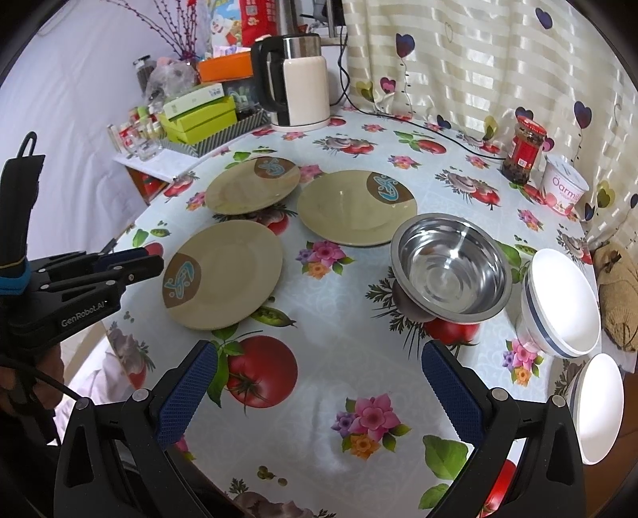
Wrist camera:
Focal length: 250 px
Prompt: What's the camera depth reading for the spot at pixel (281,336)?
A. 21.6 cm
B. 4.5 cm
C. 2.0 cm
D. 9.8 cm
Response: A. 21.6 cm

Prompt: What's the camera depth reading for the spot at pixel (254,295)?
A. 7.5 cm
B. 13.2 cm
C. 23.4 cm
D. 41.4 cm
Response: C. 23.4 cm

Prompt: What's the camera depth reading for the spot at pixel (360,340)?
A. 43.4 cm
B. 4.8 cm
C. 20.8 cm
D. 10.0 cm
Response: C. 20.8 cm

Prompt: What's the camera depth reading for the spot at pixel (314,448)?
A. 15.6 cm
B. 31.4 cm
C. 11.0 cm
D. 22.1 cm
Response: A. 15.6 cm

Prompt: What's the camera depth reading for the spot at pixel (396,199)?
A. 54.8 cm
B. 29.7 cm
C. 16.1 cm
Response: B. 29.7 cm

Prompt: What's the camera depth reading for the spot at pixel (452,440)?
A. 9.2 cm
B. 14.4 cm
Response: B. 14.4 cm

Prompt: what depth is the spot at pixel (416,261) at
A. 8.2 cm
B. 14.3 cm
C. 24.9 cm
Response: C. 24.9 cm

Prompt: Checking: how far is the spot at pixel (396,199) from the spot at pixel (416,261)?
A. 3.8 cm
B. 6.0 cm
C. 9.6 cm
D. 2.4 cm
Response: C. 9.6 cm

